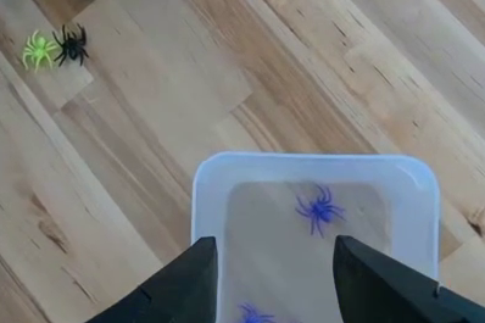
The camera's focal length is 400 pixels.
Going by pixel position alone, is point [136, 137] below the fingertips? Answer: no
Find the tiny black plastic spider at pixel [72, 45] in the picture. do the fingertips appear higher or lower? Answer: lower
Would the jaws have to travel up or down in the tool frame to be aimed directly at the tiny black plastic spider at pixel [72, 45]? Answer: up
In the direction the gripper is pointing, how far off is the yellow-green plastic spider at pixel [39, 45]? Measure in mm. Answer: 225 millimetres
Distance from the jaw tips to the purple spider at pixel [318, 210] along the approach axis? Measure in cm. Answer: 15.0 centimetres
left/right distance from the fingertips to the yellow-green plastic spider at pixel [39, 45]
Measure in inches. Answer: left by 6.7 inches
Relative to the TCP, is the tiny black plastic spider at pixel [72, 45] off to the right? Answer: no
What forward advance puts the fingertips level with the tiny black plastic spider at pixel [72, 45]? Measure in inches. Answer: 8.7 inches
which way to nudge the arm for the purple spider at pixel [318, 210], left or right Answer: right
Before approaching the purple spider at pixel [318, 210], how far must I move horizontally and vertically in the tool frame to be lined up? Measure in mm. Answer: right by 39 millimetres; down by 55 millimetres
